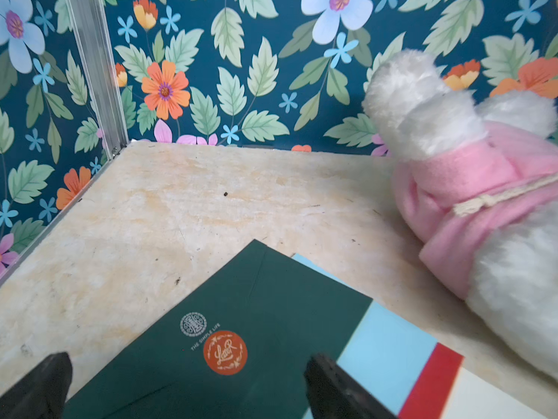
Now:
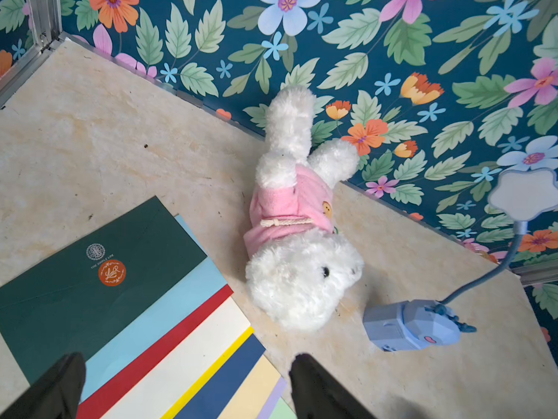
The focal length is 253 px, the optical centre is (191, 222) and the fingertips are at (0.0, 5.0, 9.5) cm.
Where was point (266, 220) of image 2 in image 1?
[464, 204]
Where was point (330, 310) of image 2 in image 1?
out of view
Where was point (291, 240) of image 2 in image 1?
[553, 212]
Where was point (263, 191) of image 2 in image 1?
[429, 164]
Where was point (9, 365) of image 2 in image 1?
out of view
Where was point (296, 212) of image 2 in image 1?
[515, 175]
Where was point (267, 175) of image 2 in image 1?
[429, 135]
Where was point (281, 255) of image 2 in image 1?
[552, 242]
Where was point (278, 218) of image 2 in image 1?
[485, 193]
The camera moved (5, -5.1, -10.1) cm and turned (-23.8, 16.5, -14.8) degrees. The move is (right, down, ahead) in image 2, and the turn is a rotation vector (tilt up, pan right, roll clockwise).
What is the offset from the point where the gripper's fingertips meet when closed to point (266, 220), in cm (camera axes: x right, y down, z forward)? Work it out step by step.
Match in image 1: (464, 204)
Lens distortion: small
With the camera's turn undone = (464, 204) rotated by (23.8, -16.5, 14.8) degrees = (360, 161)
Parallax in x = 360 - 266 = 94 px
Pixels from centre = 360 - 191 = 169 px
Depth = (focal length · move right - pixels from centre · move ahead) / parallax = (253 · 5 - 169 · (-10.1)) / 94 = (1265 - (-1706.9)) / 94 = 2971.9 / 94 = 31.6 cm
Right of the camera = (x - centre x) · depth / focal length = (266 - 191) · 31.6 / 253 = 9.4 cm
Down from the camera = (y - centre y) · depth / focal length = (220 - 222) · 31.6 / 253 = -0.2 cm
Offset = (right, down, depth) - fingertips = (9.4, -0.2, 31.6) - (0.0, 5.0, 9.5) = (9.4, -5.2, 22.1) cm
If I closed now, would that point be between the fingertips? no
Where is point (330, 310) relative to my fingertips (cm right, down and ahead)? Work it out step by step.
Match in image 1: out of view, so can't triangulate
Depth by eye ≈ 27.3 cm
Right of the camera ≈ 15.1 cm
Down from the camera ≈ 9.0 cm
Offset = (right, down, depth) - fingertips = (15.1, 9.0, 27.3) - (0.0, 5.0, 9.5) = (15.1, 4.0, 17.8) cm
If I closed now, would that point be between the fingertips? no
